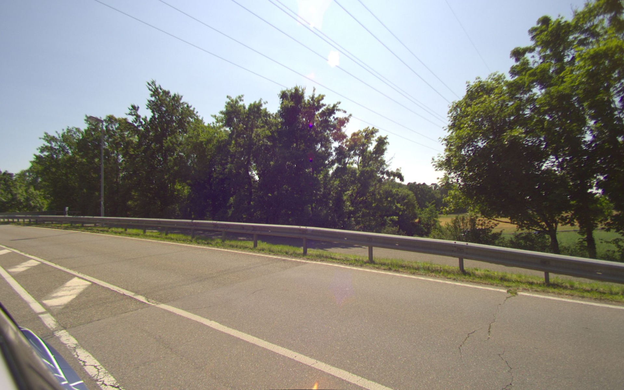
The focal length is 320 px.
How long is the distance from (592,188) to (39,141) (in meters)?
43.9

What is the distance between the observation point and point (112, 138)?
30.6 metres

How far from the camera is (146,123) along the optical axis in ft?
94.1

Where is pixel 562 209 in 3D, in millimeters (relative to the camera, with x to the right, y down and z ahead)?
(9574, 585, 12168)

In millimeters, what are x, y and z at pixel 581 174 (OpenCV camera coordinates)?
(8590, -603, 10160)

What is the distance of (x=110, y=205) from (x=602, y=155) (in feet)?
117

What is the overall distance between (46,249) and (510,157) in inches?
636

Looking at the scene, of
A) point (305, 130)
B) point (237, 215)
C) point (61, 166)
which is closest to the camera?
point (305, 130)

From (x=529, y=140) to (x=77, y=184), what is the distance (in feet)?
118

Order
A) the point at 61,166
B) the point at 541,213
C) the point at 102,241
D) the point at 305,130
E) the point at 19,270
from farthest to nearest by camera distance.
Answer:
the point at 61,166 > the point at 305,130 > the point at 102,241 > the point at 541,213 > the point at 19,270

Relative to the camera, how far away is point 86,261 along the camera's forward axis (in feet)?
28.8

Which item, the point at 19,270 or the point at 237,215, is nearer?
the point at 19,270

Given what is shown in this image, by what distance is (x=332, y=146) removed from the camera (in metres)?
17.6

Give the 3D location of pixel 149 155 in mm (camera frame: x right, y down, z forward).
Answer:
(-13942, -3286, 28554)

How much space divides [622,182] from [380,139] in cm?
956

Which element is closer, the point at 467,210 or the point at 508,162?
the point at 508,162

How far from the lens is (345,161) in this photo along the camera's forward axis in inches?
593

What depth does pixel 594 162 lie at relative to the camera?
10.4 metres

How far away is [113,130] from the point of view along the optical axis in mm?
32127

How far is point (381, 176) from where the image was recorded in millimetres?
16872

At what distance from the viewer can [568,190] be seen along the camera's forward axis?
415 inches

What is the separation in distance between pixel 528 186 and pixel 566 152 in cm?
322

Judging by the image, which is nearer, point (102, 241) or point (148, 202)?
point (102, 241)
